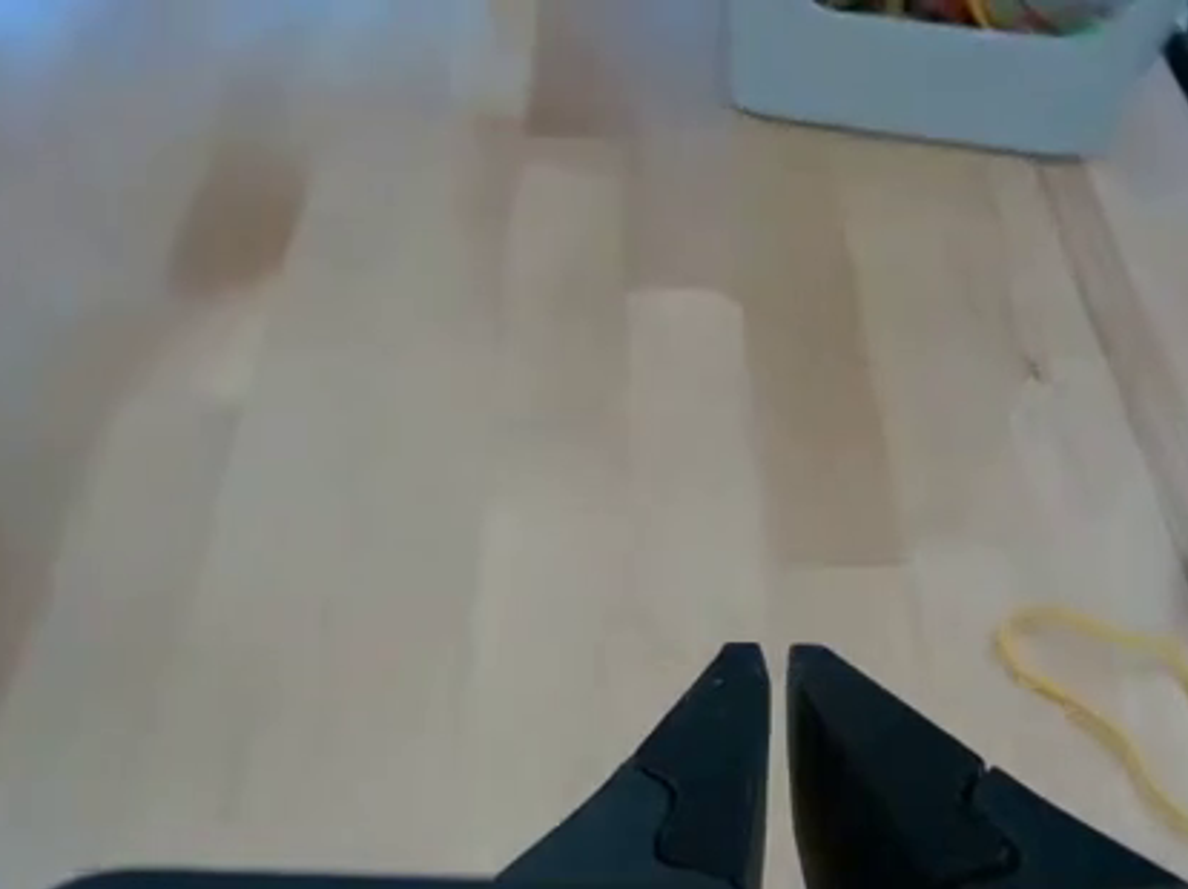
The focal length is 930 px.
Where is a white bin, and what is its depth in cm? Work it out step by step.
Location: (902, 75)
Opposite edges: (730, 77), (1137, 77)
Apparent size = 1137 - 730 = 407 px
Physical size ≈ 17.5 cm
Depth = focal length × physical size / apparent size = 930 × 17.5 / 407 = 40.0 cm
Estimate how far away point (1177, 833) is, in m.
0.26
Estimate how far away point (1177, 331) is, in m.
0.37
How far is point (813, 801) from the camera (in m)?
0.09
